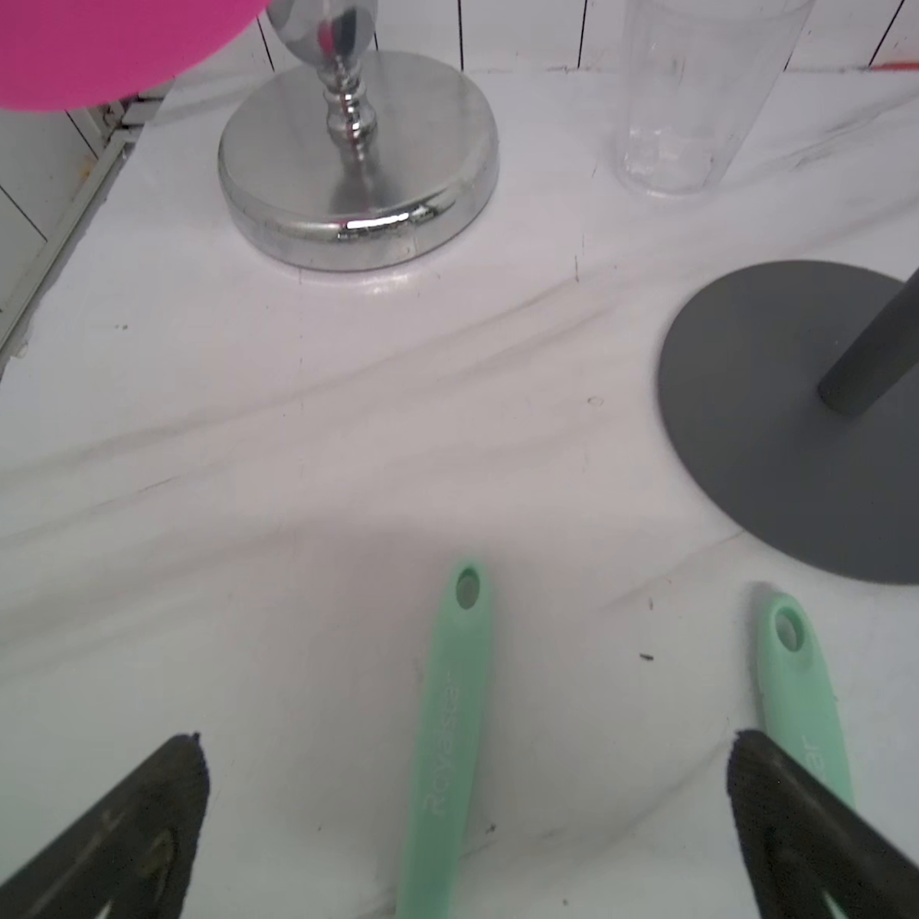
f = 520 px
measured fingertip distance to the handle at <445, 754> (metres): 0.065
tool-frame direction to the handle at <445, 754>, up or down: down
